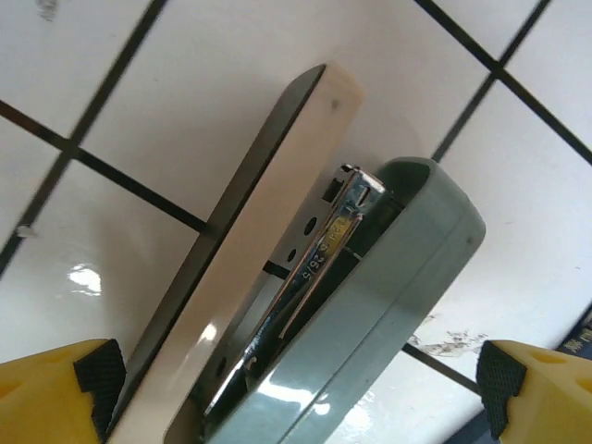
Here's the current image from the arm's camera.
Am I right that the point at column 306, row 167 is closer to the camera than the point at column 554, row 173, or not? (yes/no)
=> Yes.
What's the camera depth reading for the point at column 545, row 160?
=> 13.6 cm.
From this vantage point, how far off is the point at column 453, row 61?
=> 12.2 cm.
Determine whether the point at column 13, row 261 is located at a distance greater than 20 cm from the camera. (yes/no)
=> No.
